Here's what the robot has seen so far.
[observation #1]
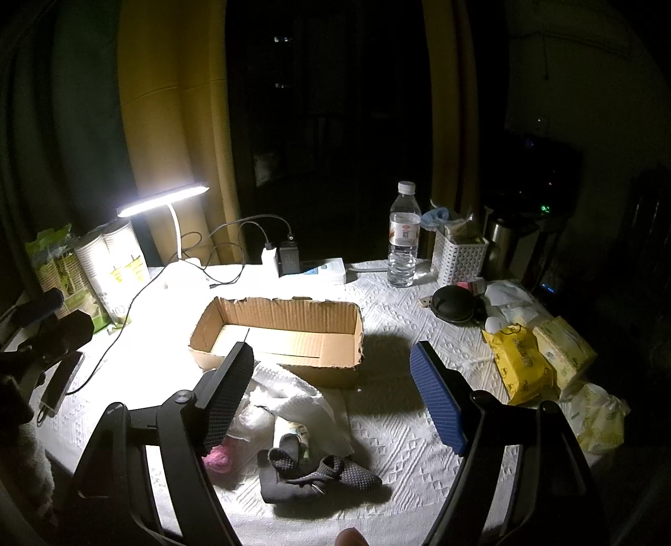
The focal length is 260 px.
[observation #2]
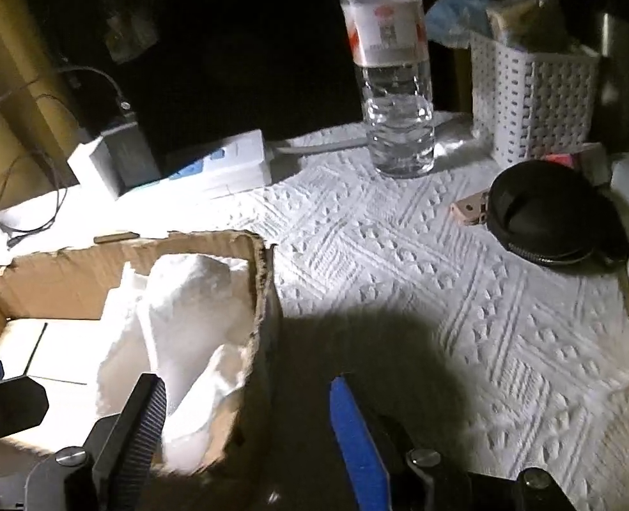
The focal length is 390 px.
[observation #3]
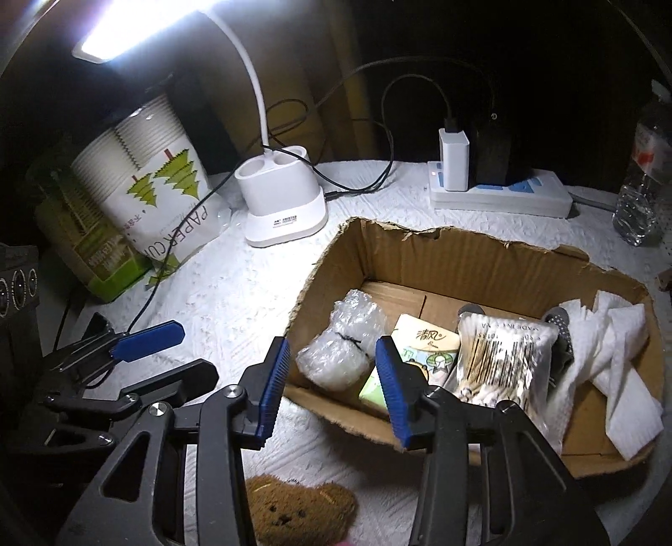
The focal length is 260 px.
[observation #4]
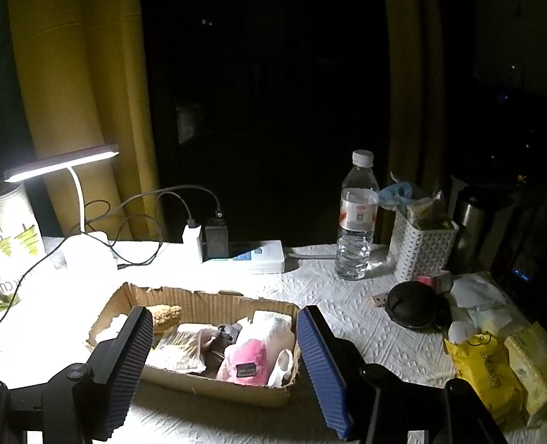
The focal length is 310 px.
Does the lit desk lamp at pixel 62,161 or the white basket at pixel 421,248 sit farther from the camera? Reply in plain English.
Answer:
Of the lit desk lamp at pixel 62,161 and the white basket at pixel 421,248, the camera is farther from the white basket.
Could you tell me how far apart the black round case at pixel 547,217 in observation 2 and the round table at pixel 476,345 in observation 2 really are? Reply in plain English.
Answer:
Measured in 3D, the distance from the black round case at pixel 547,217 in observation 2 to the round table at pixel 476,345 in observation 2 is 9.6 cm.
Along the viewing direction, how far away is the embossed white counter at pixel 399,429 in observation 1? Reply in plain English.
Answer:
The estimated depth of the embossed white counter at pixel 399,429 in observation 1 from the camera is 29.9 cm.
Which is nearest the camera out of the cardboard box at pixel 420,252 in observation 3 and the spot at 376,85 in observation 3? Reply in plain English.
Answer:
Between the cardboard box at pixel 420,252 in observation 3 and the spot at 376,85 in observation 3, the one closer to the camera is the cardboard box at pixel 420,252 in observation 3.
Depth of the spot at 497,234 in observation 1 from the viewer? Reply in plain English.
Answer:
Looking through the camera, the spot at 497,234 in observation 1 is about 50.1 cm away.
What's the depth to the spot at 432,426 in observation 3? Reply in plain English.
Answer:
The distance between the lens and the spot at 432,426 in observation 3 is 6.5 cm.
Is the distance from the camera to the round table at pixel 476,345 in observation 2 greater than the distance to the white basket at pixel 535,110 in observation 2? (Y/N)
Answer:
N.
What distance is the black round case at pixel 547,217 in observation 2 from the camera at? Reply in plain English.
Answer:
The depth of the black round case at pixel 547,217 in observation 2 is 22.5 cm.
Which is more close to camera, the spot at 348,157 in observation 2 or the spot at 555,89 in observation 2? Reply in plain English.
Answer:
Of the spot at 348,157 in observation 2 and the spot at 555,89 in observation 2, nearest the camera position is the spot at 555,89 in observation 2.
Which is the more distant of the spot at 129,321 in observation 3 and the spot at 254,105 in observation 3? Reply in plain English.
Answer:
Between the spot at 129,321 in observation 3 and the spot at 254,105 in observation 3, the one lying at greater depth is the spot at 254,105 in observation 3.
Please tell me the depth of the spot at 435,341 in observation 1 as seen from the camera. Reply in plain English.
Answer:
The camera sees the spot at 435,341 in observation 1 at a depth of 42.5 cm.
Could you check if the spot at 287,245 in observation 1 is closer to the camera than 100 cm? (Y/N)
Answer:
Y.
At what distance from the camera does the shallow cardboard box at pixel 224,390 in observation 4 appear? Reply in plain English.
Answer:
The shallow cardboard box at pixel 224,390 in observation 4 appears at a camera distance of 30.2 cm.
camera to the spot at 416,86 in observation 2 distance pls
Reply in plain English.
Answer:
The estimated depth of the spot at 416,86 in observation 2 from the camera is 28.3 cm.
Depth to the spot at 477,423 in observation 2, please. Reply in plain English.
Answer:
The camera depth at the spot at 477,423 in observation 2 is 18.2 cm.
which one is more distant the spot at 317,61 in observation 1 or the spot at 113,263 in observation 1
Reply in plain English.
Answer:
Of the spot at 317,61 in observation 1 and the spot at 113,263 in observation 1, the more distant from the viewpoint is the spot at 317,61 in observation 1.
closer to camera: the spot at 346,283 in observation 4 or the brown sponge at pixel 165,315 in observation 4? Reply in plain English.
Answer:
The spot at 346,283 in observation 4 and the brown sponge at pixel 165,315 in observation 4 differ in depth, and the closer of them is the brown sponge at pixel 165,315 in observation 4.
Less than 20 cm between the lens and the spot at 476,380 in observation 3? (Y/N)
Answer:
Y.
